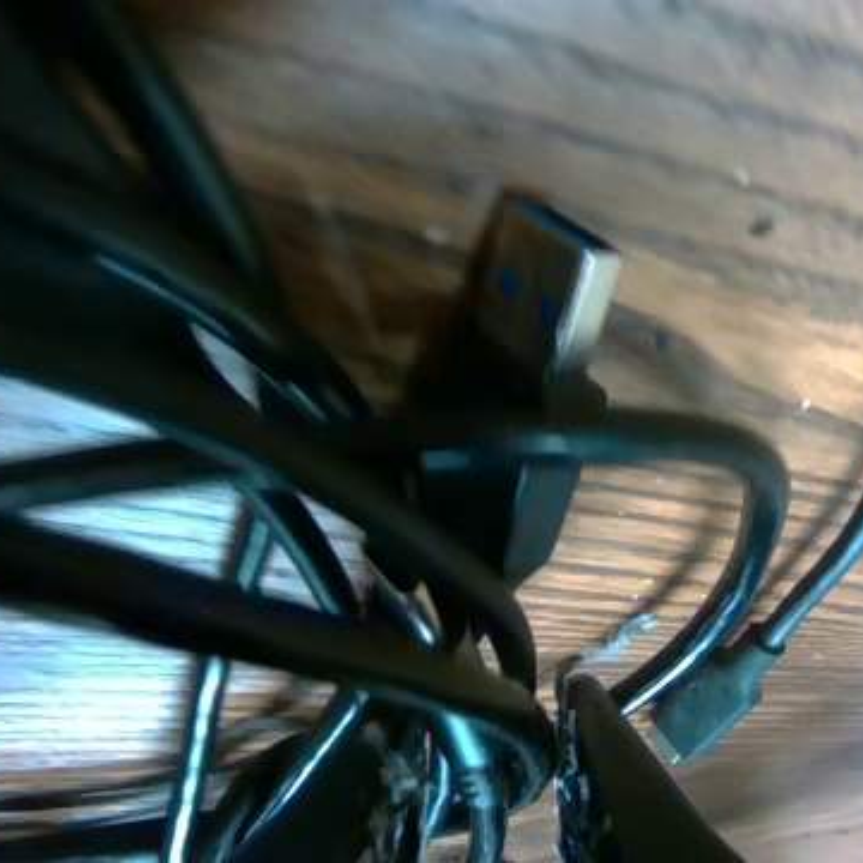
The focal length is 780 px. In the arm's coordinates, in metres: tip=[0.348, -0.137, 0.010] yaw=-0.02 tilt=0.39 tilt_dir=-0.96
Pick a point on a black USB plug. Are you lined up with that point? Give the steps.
Black USB plug: at (507, 360)
Going straight down, the gripper lands at: (498, 708)
Gap right in the image ≈ 0.003 m
Gap up in the image ≈ 0.044 m
Image right, in the arm's axes = (cos(yaw), sin(yaw)) = (cos(-0.02), sin(-0.02)) = (1.000, -0.020)
Image up, in the arm's axes = (-sin(yaw), cos(yaw)) = (0.020, 1.000)
Move = gap right × image right + gap up × image up = 0.003 × (1.000, -0.020) + 0.044 × (0.020, 1.000) = (0.004, 0.044) m
New position = tip + move = (0.348, -0.137) + (0.004, 0.044) = (0.352, -0.093) m
Length of the move = √(0.004² + 0.044²) = 0.044 m
Lined up (within 0.02 m)? 0.044 ≥ 0.02, so no
